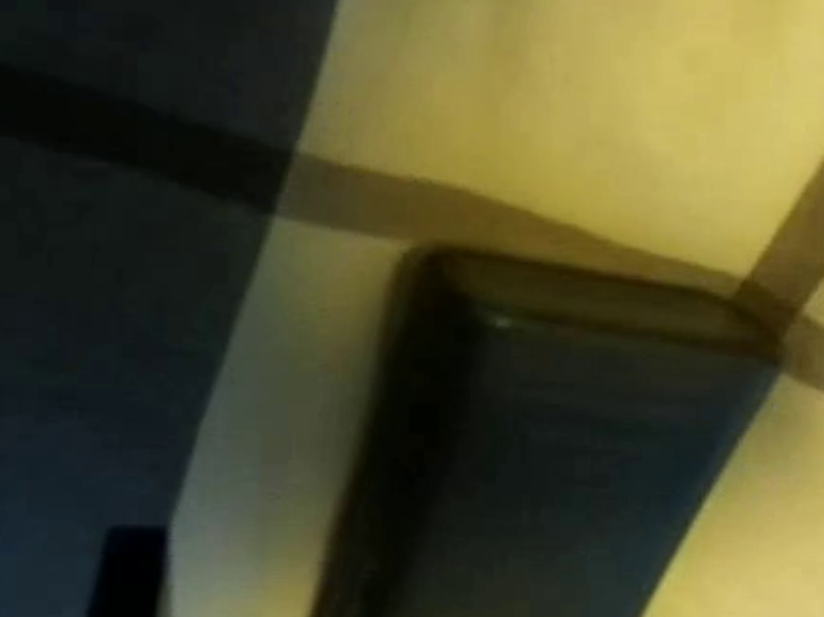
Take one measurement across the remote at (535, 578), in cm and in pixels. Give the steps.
Physical span ≈ 4.8 cm
Edges: (335, 523), (644, 608)
Apparent span = sqrt((644 - 335)^2 + (608 - 523)^2) = 320 px
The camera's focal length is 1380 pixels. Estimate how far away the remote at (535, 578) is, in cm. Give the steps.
Depth = focal length * physical span / apparent span = 1380 * 4.8 / 320 = 20.7 cm
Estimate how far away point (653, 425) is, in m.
0.187
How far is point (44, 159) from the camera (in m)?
0.178
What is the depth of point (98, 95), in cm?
17.5
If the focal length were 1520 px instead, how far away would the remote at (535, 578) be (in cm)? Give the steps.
Depth = focal length * physical span / apparent span = 1520 * 4.8 / 320 = 22.8 cm
